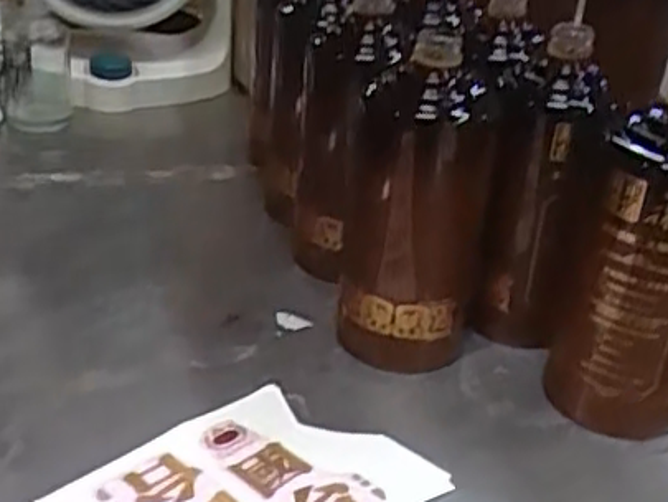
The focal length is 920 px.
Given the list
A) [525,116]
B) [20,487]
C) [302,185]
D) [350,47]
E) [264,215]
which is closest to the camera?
[20,487]

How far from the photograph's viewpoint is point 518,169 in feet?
1.74

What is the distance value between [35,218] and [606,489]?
45.8cm

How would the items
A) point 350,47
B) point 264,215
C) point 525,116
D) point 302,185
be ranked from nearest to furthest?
1. point 525,116
2. point 350,47
3. point 302,185
4. point 264,215

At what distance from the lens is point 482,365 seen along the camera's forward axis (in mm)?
559

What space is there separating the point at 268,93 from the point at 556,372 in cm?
34.1

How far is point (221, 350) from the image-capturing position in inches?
21.76

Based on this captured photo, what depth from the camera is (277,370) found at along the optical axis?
540 mm

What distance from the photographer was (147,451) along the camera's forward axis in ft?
1.49

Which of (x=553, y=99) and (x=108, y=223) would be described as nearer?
(x=553, y=99)

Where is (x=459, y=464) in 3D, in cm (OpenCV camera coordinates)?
(6.5, 11.1, 48.1)

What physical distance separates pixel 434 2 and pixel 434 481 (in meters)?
0.36

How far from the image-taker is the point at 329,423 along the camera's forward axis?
19.65 inches

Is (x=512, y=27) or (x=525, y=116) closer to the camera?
(x=525, y=116)

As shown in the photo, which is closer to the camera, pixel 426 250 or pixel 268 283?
pixel 426 250

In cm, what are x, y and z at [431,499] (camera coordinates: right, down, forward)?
(4.8, 12.2, 45.2)

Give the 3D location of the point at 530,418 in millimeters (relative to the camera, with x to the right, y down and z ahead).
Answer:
(110, 94, 520)

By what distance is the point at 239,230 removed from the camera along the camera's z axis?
0.70m

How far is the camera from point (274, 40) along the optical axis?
723 millimetres

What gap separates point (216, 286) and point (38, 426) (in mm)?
184

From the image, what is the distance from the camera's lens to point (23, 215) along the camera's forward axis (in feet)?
2.30

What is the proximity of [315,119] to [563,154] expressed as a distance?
0.588 ft

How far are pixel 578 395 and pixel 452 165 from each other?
0.15m
